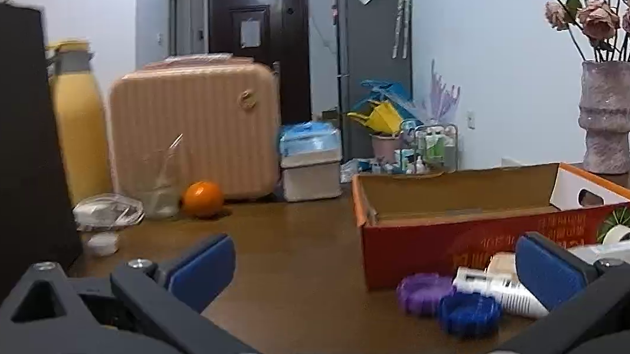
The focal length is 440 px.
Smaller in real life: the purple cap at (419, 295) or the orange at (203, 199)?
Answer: The purple cap.
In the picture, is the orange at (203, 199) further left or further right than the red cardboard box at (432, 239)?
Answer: Left.
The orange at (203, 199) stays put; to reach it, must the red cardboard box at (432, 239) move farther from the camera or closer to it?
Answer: Farther.
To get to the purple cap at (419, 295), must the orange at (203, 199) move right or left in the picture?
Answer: Right.
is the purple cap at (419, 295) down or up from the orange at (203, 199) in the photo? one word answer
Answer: Down.
